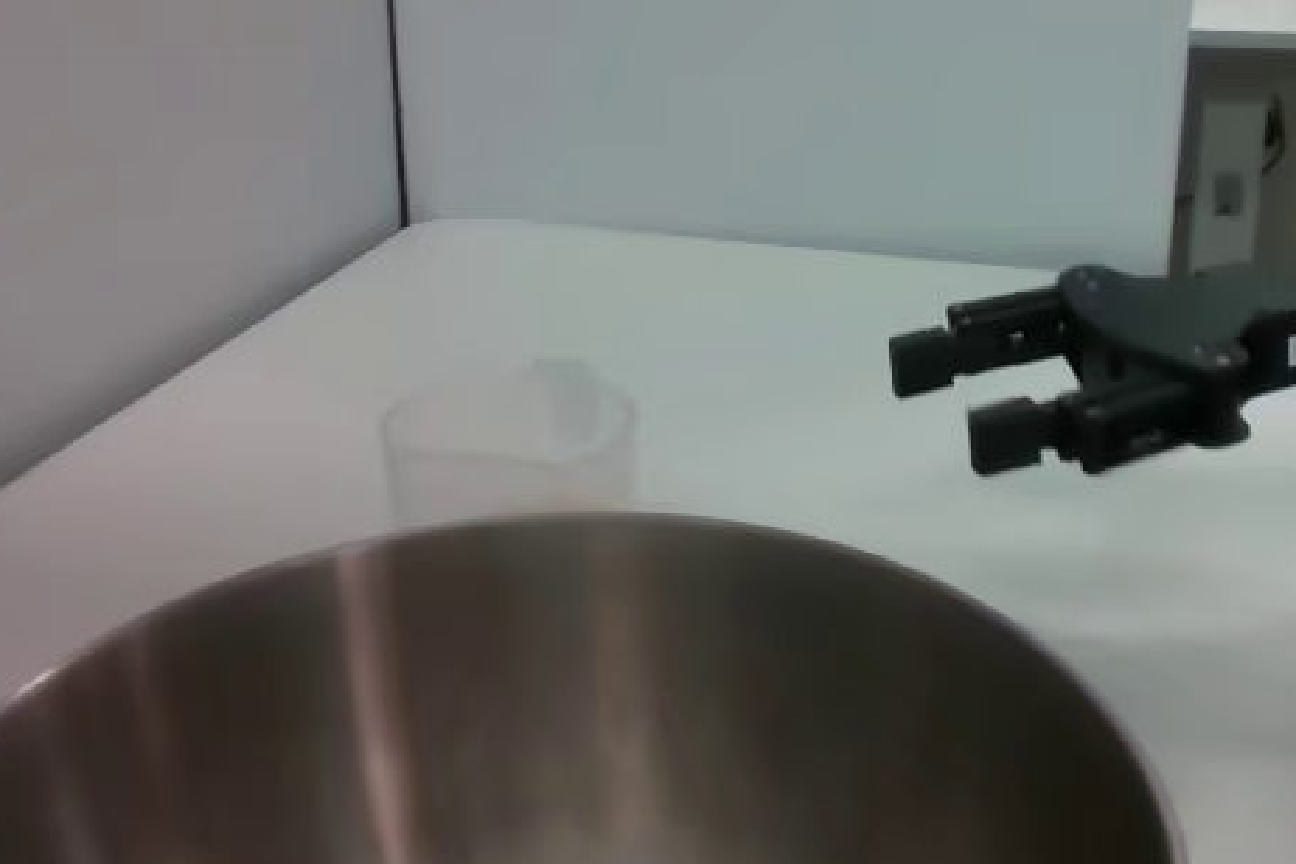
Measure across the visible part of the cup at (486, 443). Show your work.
Actual size: about 6.9 cm
Edges: (382, 453), (634, 429)
Size in pixels = sqrt((634 - 382)^2 + (453 - 429)^2) = 253 px
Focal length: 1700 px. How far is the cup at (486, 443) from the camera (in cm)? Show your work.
Depth = focal length * actual size / size in pixels = 1700 * 6.9 / 253 = 46.4 cm
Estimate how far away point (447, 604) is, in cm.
38.6
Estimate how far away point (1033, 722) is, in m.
0.35
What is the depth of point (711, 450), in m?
0.64
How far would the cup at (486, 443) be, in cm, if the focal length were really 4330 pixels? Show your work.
Depth = focal length * actual size / size in pixels = 4330 * 6.9 / 253 = 118.1 cm
